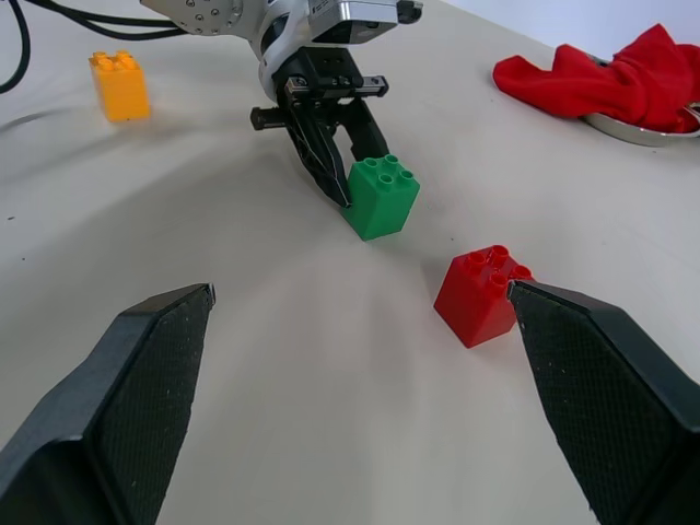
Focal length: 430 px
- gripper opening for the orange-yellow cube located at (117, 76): 32 mm
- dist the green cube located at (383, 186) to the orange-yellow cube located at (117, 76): 202 mm
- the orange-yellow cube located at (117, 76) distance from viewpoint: 291 mm
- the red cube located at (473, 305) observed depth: 202 mm
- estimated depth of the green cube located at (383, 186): 239 mm
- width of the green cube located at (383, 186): 40 mm
